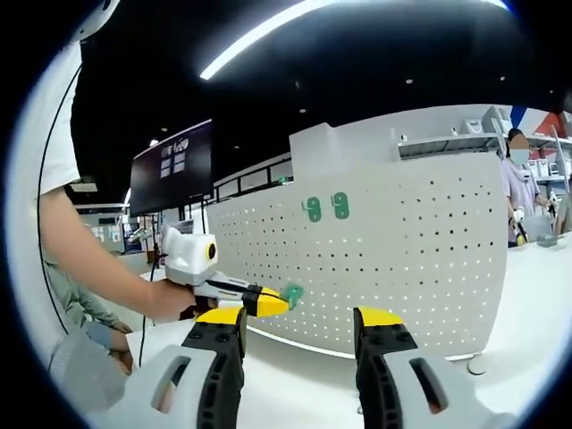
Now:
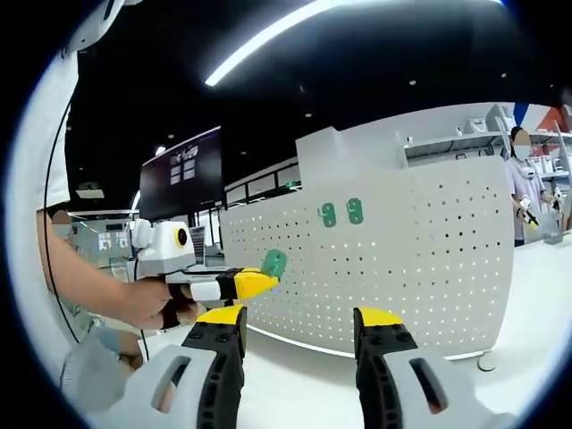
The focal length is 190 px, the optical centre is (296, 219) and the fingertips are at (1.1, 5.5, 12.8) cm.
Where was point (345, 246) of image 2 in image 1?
[330, 241]
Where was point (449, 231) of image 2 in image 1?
[439, 229]
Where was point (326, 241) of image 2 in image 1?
[311, 236]
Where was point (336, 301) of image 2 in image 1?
[321, 298]
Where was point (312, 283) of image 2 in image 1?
[297, 279]
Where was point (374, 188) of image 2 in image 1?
[364, 182]
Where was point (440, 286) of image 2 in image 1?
[429, 286]
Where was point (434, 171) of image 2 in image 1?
[425, 166]
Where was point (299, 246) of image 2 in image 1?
[284, 240]
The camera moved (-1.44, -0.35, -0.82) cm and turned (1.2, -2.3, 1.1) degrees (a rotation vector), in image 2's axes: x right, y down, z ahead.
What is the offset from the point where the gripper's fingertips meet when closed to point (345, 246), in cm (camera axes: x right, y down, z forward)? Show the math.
In image 1: (330, 241)
Lens distortion: small
Corrected for the turn = (330, 241) rotated by (-1.2, 2.3, -1.1) degrees = (338, 245)
Shift in x = 338 - 345 = -7 px, too small to triangulate
Depth ≈ 33.4 cm
Right of the camera ≈ 8.9 cm
Down from the camera ≈ 4.9 cm
Offset = (right, down, depth) - fingertips = (8.9, 4.9, 33.4) - (1.1, 5.5, 12.8) = (7.8, -0.6, 20.6) cm
Between the fingers? no
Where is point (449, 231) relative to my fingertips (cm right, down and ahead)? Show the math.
In image 1: (439, 229)
Lens distortion: too large to triangulate
Depth ≈ 22.6 cm
Right of the camera ≈ 24.0 cm
Down from the camera ≈ 2.0 cm
Offset = (right, down, depth) - fingertips = (24.0, 2.0, 22.6) - (1.1, 5.5, 12.8) = (22.9, -3.5, 9.8) cm
Between the fingers? no
